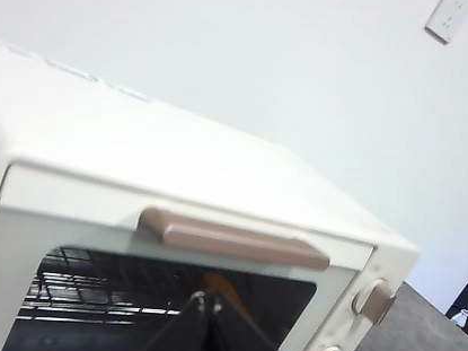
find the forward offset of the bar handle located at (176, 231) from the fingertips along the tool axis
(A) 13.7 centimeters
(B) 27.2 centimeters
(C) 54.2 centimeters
A
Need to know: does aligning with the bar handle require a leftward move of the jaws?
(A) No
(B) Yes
B
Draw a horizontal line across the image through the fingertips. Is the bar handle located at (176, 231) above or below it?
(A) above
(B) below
A
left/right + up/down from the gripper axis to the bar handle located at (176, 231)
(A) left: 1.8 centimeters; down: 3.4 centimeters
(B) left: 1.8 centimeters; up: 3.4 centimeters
A
